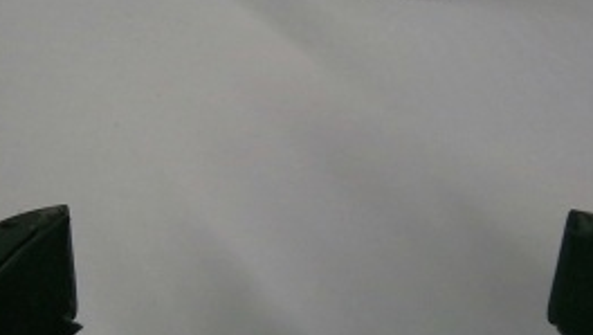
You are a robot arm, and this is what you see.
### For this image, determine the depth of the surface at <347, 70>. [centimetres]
Roughly 20.7 centimetres

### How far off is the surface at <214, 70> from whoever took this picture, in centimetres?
Roughly 21.4 centimetres

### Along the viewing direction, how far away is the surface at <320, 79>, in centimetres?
Roughly 20.5 centimetres

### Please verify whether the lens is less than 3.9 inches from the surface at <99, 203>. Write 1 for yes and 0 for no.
0

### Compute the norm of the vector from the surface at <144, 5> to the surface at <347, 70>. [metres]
Roughly 0.113 metres

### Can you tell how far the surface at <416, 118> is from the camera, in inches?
Roughly 7.4 inches

